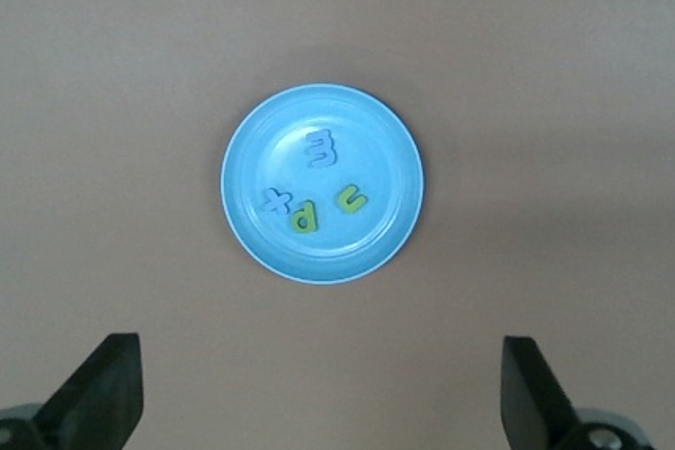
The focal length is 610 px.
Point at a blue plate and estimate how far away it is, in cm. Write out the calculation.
Position in the image: (264, 152)
Edges: (221, 183), (425, 183)
Span in the image = 425 - 221 = 204 px
Actual span ≈ 20.2 cm
Depth = focal length * actual span / span in the image = 610 * 20.2 / 204 = 60.4 cm
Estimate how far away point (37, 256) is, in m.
0.635
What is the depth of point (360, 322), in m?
0.643
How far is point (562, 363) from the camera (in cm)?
64.7
